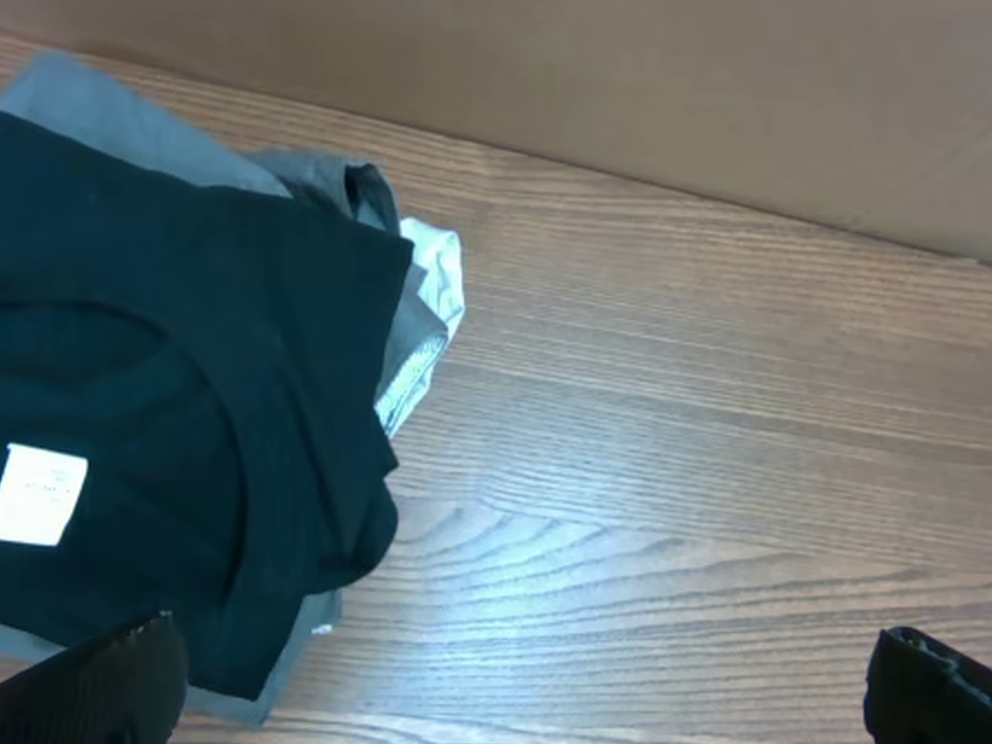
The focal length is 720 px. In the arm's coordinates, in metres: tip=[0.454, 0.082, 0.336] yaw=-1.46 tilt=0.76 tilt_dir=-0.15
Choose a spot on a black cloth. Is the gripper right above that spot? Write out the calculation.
Black cloth: pixel (127, 319)
Going straight down, the gripper lands at: (380, 610)
Offset right in the image: about -0.118 m
Offset up in the image: about 0.115 m
Image right, in the arm's axes = (cos(yaw), sin(yaw)) = (cos(-1.46), sin(-1.46)) = (0.111, -0.994)
Image up, in the arm's axes = (-sin(yaw), cos(yaw)) = (0.994, 0.111)
Move = offset right * image right + offset up * image up = -0.118 * (0.111, -0.994) + 0.115 * (0.994, 0.111) = (0.101, 0.130) m
New position = tip + move = (0.454, 0.082) + (0.101, 0.130) = (0.555, 0.212) m
Distance to move = sqrt(0.101^2 + 0.130^2) = 0.165 m
Lined up (within 0.02 m)? 0.165 >= 0.02, so no
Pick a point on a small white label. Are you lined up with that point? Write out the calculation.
Small white label: pixel (45, 475)
Going straight down, the gripper lands at: (380, 610)
Offset right in the image: about -0.134 m
Offset up in the image: about 0.049 m
Image right, in the arm's axes = (cos(yaw), sin(yaw)) = (cos(-1.46), sin(-1.46)) = (0.111, -0.994)
Image up, in the arm's axes = (-sin(yaw), cos(yaw)) = (0.994, 0.111)
Move = offset right * image right + offset up * image up = -0.134 * (0.111, -0.994) + 0.049 * (0.994, 0.111) = (0.034, 0.139) m
New position = tip + move = (0.454, 0.082) + (0.034, 0.139) = (0.488, 0.221) m
Distance to move = sqrt(0.034^2 + 0.139^2) = 0.143 m
Lined up (within 0.02 m)? 0.143 >= 0.02, so no
